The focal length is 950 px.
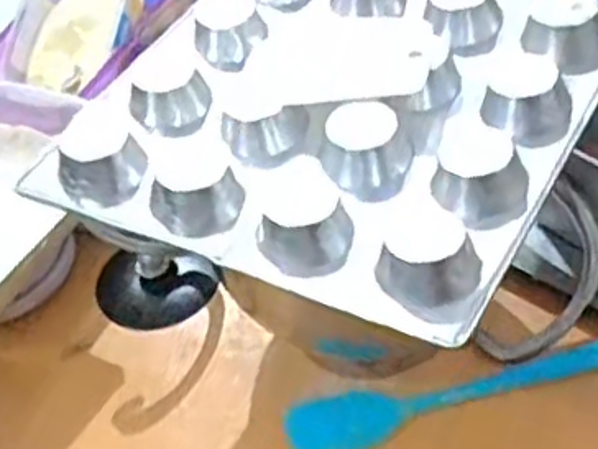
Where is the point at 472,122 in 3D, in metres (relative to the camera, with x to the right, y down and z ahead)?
(0.107, -0.063, 0.581)

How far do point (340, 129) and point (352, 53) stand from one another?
8.0cm

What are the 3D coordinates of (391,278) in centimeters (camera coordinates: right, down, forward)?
(4.7, 2.8, 48.2)

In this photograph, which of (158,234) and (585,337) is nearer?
(158,234)

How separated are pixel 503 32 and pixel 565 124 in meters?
0.105

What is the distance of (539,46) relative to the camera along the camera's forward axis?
593 millimetres

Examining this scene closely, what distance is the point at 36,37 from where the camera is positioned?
3.243 feet

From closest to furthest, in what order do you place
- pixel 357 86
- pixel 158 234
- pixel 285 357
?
pixel 158 234 < pixel 357 86 < pixel 285 357

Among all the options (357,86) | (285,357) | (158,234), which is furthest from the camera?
(285,357)

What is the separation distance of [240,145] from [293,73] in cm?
7.5

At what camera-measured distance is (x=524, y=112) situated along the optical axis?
0.559m

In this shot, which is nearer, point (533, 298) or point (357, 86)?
point (357, 86)

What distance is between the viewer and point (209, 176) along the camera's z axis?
0.638 metres

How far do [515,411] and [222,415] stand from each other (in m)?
0.214

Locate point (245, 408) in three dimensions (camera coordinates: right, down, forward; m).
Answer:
(-0.039, 0.135, 0.702)

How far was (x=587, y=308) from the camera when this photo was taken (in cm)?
72.2

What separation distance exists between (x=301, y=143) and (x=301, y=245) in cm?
9.6

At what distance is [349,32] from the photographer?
63.4 cm

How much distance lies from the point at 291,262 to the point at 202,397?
24.3 centimetres

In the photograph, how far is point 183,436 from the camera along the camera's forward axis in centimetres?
70.6

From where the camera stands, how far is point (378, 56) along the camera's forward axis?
613 mm

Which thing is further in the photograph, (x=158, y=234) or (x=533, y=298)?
(x=533, y=298)

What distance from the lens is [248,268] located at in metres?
0.528
